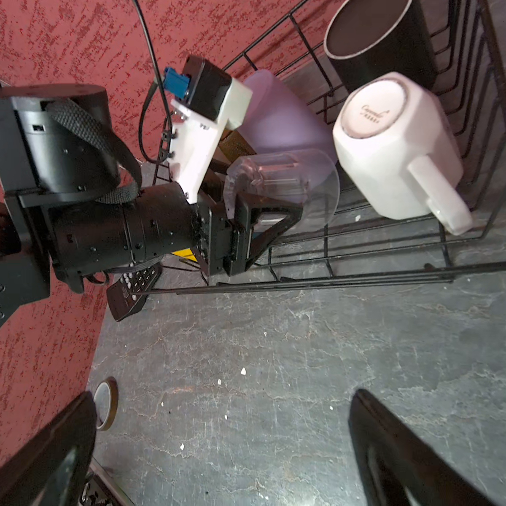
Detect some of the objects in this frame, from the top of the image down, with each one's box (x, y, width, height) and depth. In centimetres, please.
black cup: [324, 0, 114, 92], 25.7 cm
purple plastic cup: [238, 70, 100, 93], 29.5 cm
white ceramic mug: [333, 72, 140, 163], 20.2 cm

